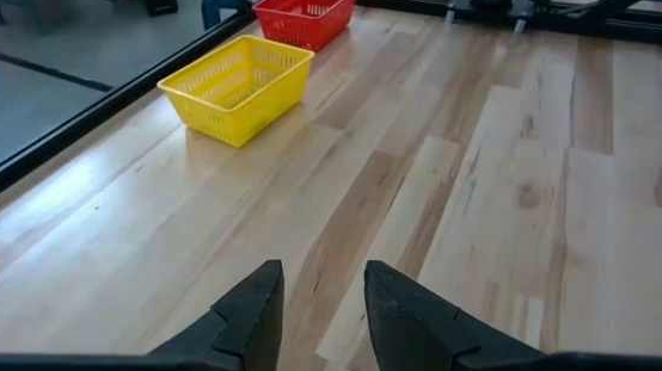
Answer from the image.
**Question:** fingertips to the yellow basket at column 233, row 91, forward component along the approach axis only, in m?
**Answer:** around 0.430 meters

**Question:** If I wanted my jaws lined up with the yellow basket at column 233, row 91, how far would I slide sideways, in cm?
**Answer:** 8.9 centimeters left

